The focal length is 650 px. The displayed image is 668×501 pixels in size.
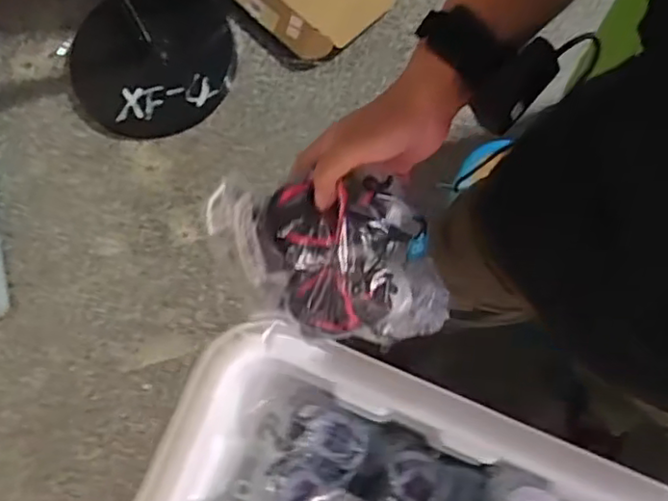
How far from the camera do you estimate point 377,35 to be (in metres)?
1.72

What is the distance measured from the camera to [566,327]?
910 mm

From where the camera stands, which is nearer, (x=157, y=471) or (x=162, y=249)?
(x=157, y=471)

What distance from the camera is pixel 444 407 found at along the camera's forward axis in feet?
2.58

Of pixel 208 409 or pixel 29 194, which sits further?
pixel 29 194

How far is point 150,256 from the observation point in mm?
1586

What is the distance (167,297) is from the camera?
1555 mm

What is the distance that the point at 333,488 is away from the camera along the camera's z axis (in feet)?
3.03

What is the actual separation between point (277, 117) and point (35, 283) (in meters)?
0.73

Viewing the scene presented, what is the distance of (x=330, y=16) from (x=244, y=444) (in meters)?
1.24

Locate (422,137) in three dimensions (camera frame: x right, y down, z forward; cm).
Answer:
(6.9, -8.9, 50.8)

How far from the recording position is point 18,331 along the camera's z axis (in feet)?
5.10

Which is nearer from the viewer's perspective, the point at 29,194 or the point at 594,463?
the point at 594,463

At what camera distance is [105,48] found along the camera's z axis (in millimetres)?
1641

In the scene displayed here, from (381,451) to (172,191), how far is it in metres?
0.97

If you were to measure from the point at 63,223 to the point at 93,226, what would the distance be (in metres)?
0.07

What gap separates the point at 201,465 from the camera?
0.82 meters

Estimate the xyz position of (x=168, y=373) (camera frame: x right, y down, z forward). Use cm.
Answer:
(-38.6, 28.7, 151.4)

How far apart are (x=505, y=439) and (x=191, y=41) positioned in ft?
4.47

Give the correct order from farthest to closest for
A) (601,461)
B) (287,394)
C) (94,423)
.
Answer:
(94,423) > (287,394) > (601,461)

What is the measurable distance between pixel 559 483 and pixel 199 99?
126.1cm

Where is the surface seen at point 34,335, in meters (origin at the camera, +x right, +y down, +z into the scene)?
(-0.718, 0.204, 1.550)

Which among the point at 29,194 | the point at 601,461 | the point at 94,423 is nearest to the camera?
the point at 601,461
